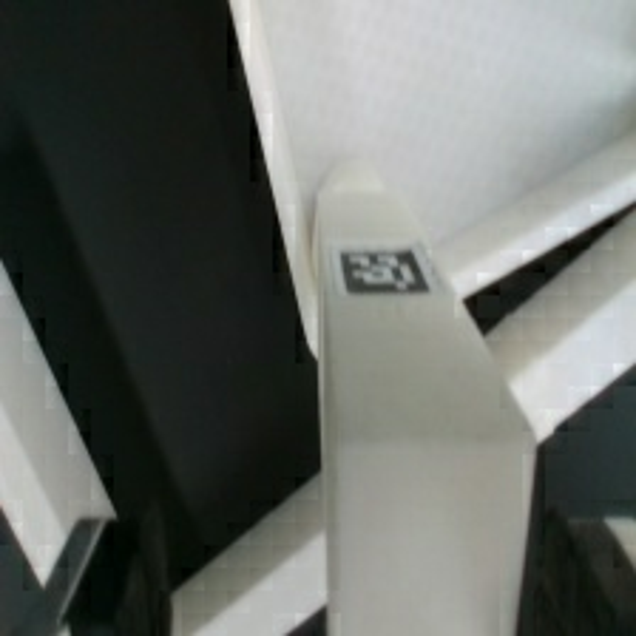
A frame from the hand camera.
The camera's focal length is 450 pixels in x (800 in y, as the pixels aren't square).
pixel 231,103 behind pixel 444,282 (depth): 3.5 inches
pixel 26,566 distance from lens: 9.5 inches
pixel 58,407 distance from pixel 609,52: 10.3 inches
line length pixel 444,282 to pixel 26,566: 9.6 inches
viewer distance to pixel 609,52: 7.3 inches
pixel 515,55 camera depth: 7.3 inches
pixel 302,259 vs pixel 58,407 nearer: Pixel 302,259
point-to-point distance pixel 515,55–pixel 231,103: 4.7 inches
